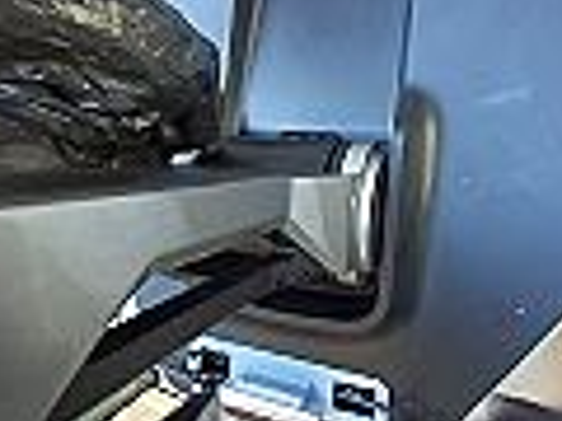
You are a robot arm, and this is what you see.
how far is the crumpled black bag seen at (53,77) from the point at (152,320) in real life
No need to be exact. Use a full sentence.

In the real scene, the point at (152,320) and the crumpled black bag seen at (53,77) are separated by 0.13 metres, point to point.

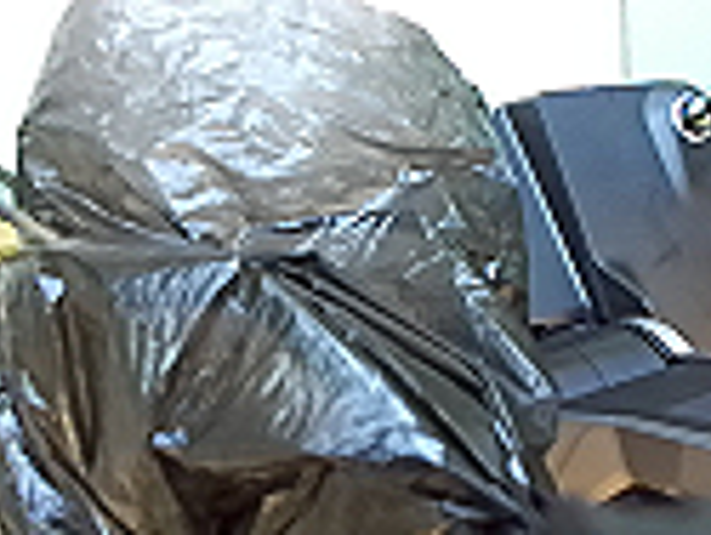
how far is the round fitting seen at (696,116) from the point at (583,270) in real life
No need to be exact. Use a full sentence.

In the real scene, the point at (583,270) and the round fitting seen at (696,116) are separated by 0.23 metres, point to point.

